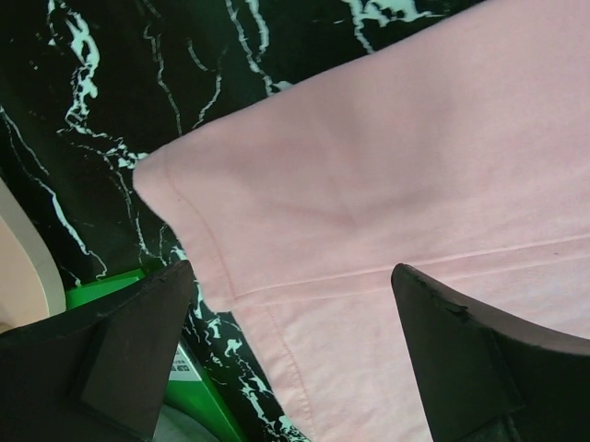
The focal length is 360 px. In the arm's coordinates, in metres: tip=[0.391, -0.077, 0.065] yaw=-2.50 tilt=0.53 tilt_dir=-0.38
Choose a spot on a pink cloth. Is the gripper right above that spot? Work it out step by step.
Pink cloth: at (435, 154)
Spot straight below the gripper: (319, 224)
Gap right in the picture ~ 0.052 m
Gap up in the picture ~ 0.042 m
Picture right, in the arm's axes = (cos(yaw), sin(yaw)) = (cos(-2.50), sin(-2.50)) = (-0.801, -0.598)
Picture up, in the arm's axes = (-sin(yaw), cos(yaw)) = (0.598, -0.801)
Move = gap right * picture right + gap up * picture up = 0.052 * (-0.801, -0.598) + 0.042 * (0.598, -0.801) = (-0.017, -0.065) m
New position = tip + move = (0.391, -0.077) + (-0.017, -0.065) = (0.374, -0.142) m
Distance to move = sqrt((-0.017)**2 + (-0.065)**2) = 0.067 m
Lined up (within 0.02 m)? 0.067 >= 0.02, so no
